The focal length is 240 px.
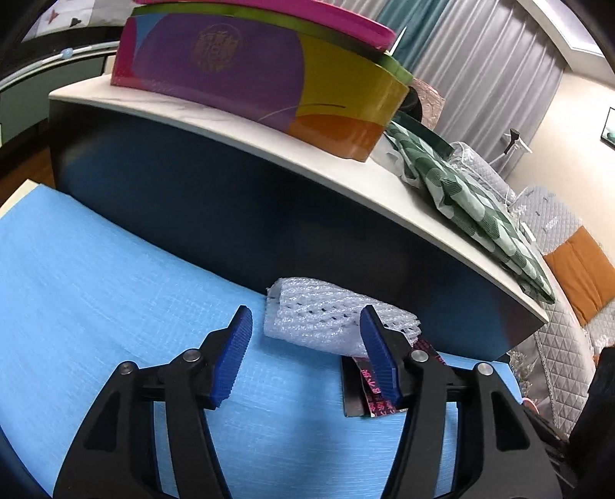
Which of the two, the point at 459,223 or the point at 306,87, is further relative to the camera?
the point at 459,223

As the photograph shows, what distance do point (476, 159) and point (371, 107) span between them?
1.637 meters

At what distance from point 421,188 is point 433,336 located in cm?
12.7

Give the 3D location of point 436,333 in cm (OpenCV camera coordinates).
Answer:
(11.4, 7.4, 17.7)

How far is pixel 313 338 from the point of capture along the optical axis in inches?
4.84

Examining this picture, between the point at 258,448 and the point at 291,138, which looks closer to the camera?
the point at 258,448

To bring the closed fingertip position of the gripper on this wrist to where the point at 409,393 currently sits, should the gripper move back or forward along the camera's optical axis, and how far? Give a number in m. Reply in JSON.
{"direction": "back", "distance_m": 0.070}

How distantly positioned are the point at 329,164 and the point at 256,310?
10.6cm

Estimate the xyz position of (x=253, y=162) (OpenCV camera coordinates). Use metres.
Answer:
(-0.027, -0.044, 0.110)

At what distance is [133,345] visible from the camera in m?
0.101

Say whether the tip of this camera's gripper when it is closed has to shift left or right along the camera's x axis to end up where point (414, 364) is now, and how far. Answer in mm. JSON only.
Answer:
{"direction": "right", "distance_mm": 37}

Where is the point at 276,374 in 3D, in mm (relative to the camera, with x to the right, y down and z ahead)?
(-19, 77, 131)

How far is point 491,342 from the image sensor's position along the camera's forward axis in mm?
186

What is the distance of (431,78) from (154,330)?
214.1 cm

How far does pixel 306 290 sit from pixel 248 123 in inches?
4.13

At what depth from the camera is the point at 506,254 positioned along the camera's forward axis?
0.482 ft

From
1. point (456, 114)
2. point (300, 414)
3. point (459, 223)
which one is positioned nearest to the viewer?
point (300, 414)

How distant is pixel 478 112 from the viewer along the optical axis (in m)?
1.378

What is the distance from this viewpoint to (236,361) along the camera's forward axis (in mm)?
89

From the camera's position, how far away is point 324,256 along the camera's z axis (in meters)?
0.140

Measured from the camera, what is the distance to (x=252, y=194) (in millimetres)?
121

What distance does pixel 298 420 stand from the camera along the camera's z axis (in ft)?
0.375

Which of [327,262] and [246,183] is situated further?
[327,262]

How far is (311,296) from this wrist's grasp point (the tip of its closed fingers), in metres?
0.009

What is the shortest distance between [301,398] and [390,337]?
77 millimetres

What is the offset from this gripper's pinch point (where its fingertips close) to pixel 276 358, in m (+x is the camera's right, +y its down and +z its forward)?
(-0.020, 0.034, 0.008)

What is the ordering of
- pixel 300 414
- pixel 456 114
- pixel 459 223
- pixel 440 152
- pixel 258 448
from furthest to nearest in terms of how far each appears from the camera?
pixel 456 114 → pixel 440 152 → pixel 459 223 → pixel 300 414 → pixel 258 448
